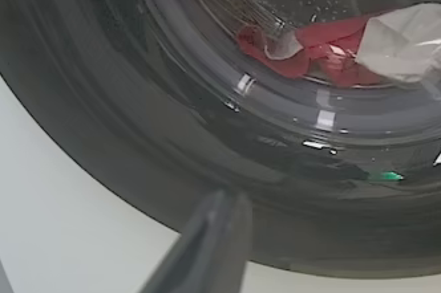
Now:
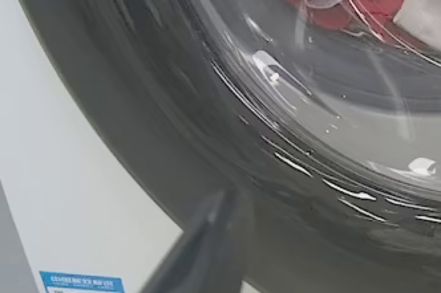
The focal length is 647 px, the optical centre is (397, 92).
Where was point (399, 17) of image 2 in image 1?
[358, 57]
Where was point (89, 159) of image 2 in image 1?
[77, 217]
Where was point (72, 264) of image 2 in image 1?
out of view
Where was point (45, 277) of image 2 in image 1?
out of view
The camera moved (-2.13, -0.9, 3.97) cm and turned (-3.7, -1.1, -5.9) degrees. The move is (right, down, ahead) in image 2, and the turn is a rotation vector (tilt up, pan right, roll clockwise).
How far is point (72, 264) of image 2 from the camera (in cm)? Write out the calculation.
Same point in image 1: out of view, so can't triangulate
Depth by eye ≈ 50.1 cm
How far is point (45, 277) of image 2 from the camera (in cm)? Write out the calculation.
Same point in image 1: out of view, so can't triangulate
Depth by eye ≈ 50.9 cm
